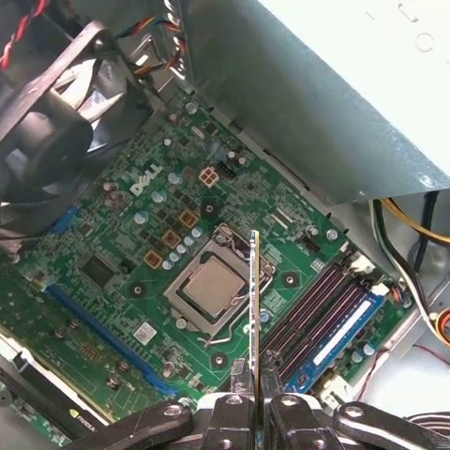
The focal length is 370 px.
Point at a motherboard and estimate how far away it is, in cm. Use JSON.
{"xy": [127, 302], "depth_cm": 25.8}
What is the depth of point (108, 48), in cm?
12.5
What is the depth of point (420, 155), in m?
0.123
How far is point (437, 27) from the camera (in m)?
0.119
